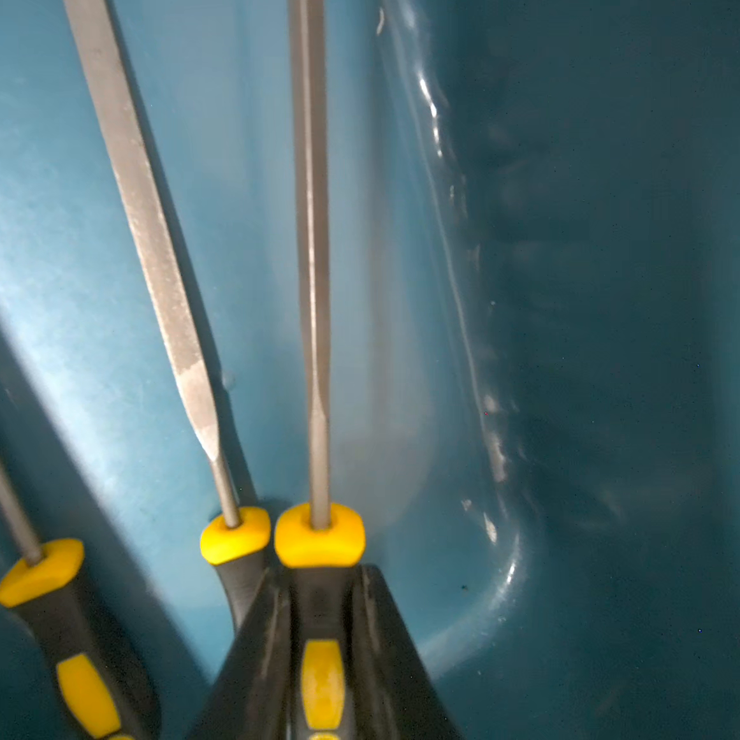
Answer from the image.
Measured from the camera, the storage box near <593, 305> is 9 cm away.
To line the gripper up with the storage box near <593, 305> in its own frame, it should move 5 cm to the right and 6 cm up.
